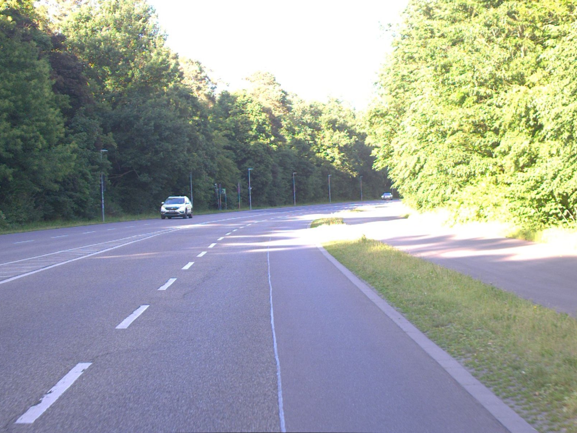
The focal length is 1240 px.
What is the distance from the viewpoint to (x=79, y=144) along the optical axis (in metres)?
72.6

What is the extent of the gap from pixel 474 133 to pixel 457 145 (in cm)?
182

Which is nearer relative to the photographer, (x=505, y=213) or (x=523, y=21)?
(x=505, y=213)

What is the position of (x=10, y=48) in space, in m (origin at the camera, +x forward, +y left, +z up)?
(71.30, 16.07, 9.66)

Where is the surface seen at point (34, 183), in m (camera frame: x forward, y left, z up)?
(72.25, 14.94, 1.91)

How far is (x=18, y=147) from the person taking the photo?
230ft

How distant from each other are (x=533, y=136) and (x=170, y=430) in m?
39.7

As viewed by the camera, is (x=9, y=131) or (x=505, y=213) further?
(x=9, y=131)

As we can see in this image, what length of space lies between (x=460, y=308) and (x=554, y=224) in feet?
67.8

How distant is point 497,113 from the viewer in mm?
47831

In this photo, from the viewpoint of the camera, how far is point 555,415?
8841 millimetres

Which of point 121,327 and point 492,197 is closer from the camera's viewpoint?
point 121,327

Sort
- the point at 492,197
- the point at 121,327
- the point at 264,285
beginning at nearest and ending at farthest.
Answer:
the point at 121,327, the point at 264,285, the point at 492,197

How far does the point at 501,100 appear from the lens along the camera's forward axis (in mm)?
45193

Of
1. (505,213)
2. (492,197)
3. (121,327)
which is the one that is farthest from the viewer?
(492,197)

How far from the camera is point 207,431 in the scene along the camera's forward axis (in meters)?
8.21

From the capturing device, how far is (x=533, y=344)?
12.4m

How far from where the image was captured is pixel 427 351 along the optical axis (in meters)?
12.5

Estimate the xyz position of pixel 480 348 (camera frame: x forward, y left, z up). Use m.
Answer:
(12.51, -1.94, -1.32)

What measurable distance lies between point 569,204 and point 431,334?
2134 cm

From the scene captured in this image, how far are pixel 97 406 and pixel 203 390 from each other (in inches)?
42.7

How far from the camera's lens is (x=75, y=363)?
37.6ft

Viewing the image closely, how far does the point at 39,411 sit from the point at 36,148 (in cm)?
7165
